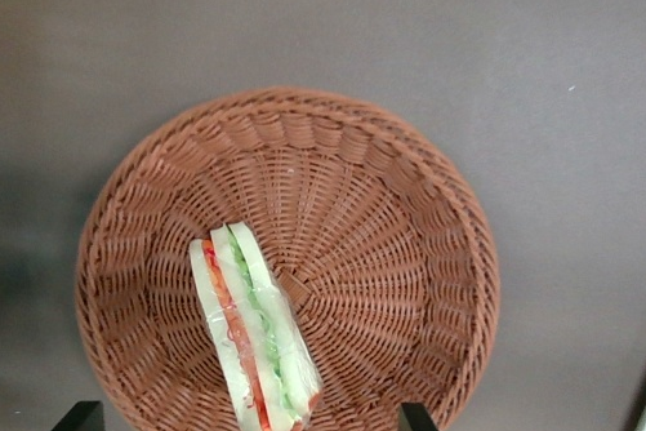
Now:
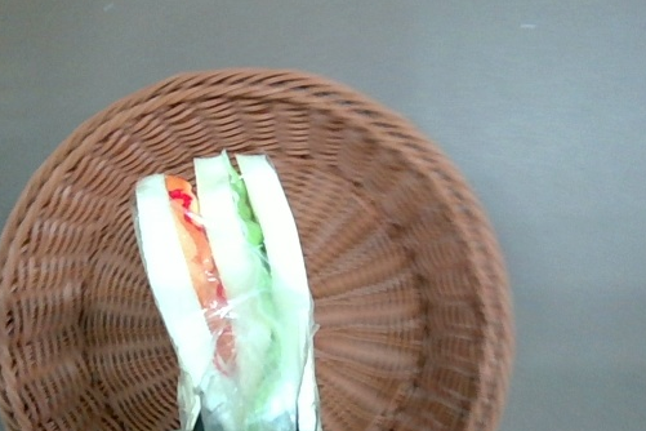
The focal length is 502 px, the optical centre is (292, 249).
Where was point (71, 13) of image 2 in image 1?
out of view
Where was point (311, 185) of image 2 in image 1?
[359, 190]
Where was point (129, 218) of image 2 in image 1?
[202, 188]
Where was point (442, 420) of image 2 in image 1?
[423, 394]
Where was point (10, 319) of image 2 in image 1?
[98, 258]
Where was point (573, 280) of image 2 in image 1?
[548, 303]
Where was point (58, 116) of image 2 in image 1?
[152, 86]
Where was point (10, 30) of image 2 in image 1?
out of view
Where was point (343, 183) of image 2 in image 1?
[385, 194]
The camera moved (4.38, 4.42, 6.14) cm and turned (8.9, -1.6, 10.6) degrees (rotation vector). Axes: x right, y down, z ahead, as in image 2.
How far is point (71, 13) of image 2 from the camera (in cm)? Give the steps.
In image 1: out of view, so can't triangulate
Estimated depth ≈ 31.9 cm
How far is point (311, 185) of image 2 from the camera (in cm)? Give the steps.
In image 1: (359, 190)
Lens distortion: small
Corrected for the turn = (359, 190) rotated by (-8.9, 1.6, -10.6) degrees = (368, 255)
Shift in y = 255 - 185 = 70 px
Pixels from centre = 255 - 249 = 6 px
Depth = (focal length * move down - pixels from centre * move ahead) / shift = (502 * 4.42 - 6 * 6.14) / 70 = (2218.84 - 36.84) / 70 = 2182 / 70 = 31.2 cm
